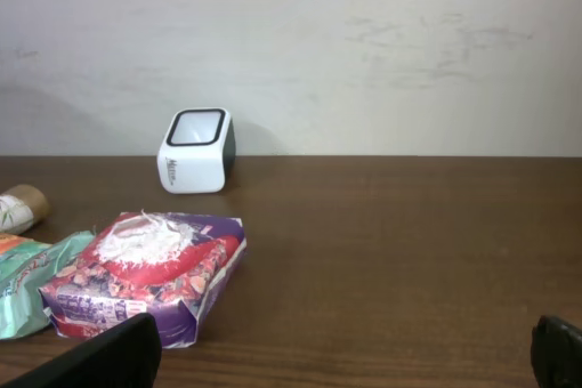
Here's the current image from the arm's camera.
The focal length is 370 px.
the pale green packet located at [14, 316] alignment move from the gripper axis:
253 millimeters to the left, 128 millimeters down
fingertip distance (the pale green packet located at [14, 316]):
319 millimeters
